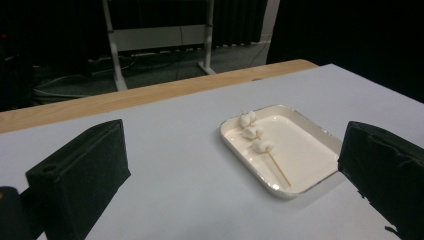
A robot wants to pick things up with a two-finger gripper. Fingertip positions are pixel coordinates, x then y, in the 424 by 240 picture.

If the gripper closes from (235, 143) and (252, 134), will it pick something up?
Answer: No

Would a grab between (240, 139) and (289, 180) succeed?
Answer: No

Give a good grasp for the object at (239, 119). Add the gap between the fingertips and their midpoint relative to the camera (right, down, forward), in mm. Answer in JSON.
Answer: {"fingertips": [[240, 174], [281, 144]], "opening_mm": 90, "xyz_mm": [70, 53, 301]}

